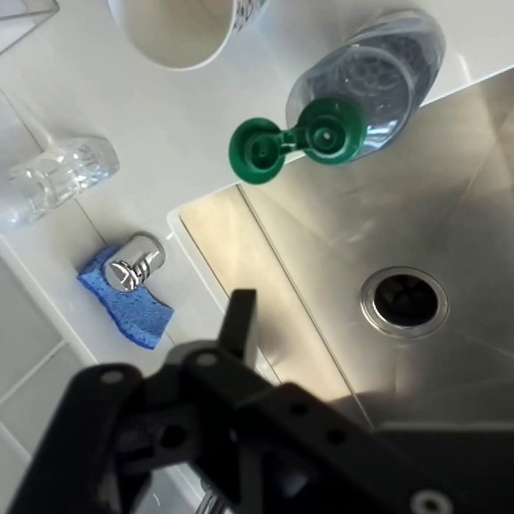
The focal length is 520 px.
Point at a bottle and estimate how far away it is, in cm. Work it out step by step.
Location: (41, 183)
Endpoints: (6, 173), (34, 220)
Apparent size = sqrt((34 - 6)**2 + (220 - 173)**2) = 55 px
Physical size ~ 4.7 cm
Distance = focal length * physical size / apparent size = 520 * 4.7 / 55 = 44.4 cm
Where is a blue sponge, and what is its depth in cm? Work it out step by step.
Location: (140, 315)
Endpoints: (109, 315), (142, 286)
Apparent size = sqrt((142 - 109)**2 + (315 - 286)**2) = 44 px
Physical size ~ 4.4 cm
Distance = focal length * physical size / apparent size = 520 * 4.4 / 44 = 52.0 cm
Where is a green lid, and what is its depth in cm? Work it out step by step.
Location: (327, 134)
Endpoints: (229, 156), (364, 122)
Apparent size = sqrt((364 - 229)**2 + (156 - 122)**2) = 139 px
Physical size ~ 6.0 cm
Distance = focal length * physical size / apparent size = 520 * 6.0 / 139 = 22.4 cm
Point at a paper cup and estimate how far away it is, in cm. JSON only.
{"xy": [178, 31], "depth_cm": 37.9}
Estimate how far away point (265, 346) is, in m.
0.84
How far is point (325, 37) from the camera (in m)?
0.42
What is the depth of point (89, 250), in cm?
56.2
